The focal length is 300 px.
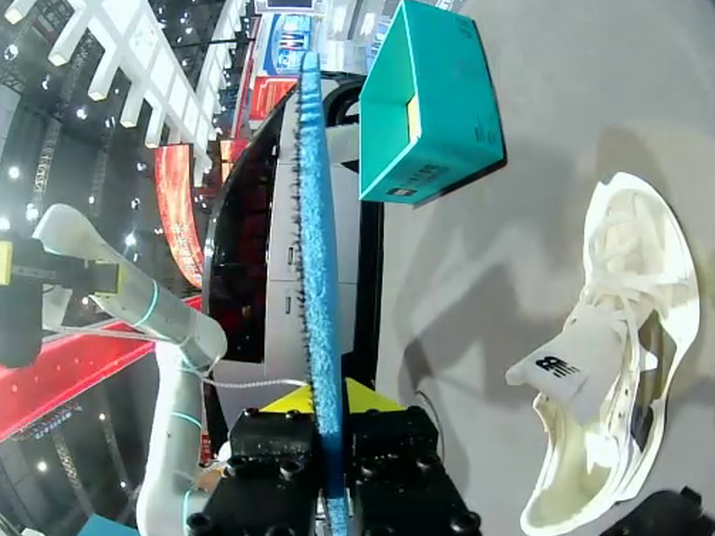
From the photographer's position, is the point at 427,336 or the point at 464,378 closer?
the point at 464,378

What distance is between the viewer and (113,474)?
3.861m

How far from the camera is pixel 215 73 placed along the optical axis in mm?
6028

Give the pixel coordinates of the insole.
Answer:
(314, 229)

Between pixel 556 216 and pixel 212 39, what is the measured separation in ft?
30.652

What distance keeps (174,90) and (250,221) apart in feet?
19.950

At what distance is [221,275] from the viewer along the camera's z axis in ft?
8.526

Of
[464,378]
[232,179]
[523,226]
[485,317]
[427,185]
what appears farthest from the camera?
[232,179]

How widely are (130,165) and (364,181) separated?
6765 mm

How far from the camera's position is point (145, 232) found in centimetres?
571.4

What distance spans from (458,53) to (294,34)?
7543 mm

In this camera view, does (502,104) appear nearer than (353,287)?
Yes

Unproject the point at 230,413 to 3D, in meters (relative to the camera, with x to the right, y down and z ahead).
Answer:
(-1.177, 1.380, 2.436)

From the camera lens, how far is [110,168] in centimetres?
434.0

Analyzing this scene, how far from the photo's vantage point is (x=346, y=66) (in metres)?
4.471

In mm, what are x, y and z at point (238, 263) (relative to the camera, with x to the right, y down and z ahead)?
(-1102, -43, 2640)

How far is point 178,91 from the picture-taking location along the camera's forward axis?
5.683 meters

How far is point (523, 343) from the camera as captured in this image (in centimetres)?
34.1
